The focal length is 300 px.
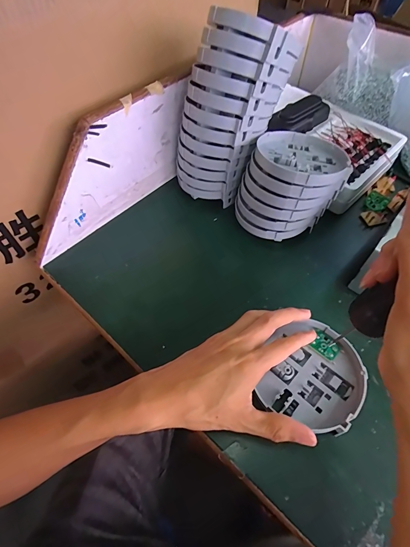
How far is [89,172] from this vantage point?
1.147ft

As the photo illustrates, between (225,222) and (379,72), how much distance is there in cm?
31.7

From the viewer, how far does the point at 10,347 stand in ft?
1.589

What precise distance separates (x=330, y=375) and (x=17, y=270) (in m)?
0.410

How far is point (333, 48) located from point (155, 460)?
78.9 centimetres

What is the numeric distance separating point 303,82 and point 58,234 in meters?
0.556

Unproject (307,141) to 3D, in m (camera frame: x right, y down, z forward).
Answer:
(0.131, -0.167, 0.383)

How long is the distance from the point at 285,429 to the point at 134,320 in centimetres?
30.4

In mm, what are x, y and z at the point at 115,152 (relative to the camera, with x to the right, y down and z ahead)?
(-108, -145, 363)

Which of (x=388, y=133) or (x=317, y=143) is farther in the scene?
(x=388, y=133)

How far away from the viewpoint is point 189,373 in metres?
0.263

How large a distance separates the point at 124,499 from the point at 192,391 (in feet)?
0.961

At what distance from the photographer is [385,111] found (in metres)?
0.440

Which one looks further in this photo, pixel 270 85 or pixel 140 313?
pixel 140 313

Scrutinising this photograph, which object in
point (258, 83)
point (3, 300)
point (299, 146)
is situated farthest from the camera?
point (3, 300)

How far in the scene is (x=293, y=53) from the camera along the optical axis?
0.310m

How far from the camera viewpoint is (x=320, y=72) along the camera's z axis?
0.592 meters

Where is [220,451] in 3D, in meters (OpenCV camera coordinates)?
(0.014, 0.159, 0.270)

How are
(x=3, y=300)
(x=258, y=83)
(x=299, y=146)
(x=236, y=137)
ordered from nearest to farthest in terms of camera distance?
(x=258, y=83) → (x=236, y=137) → (x=299, y=146) → (x=3, y=300)

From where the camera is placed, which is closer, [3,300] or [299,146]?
[299,146]

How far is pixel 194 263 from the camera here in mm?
478

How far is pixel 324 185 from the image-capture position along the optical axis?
1.061 feet

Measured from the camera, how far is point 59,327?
1.785ft
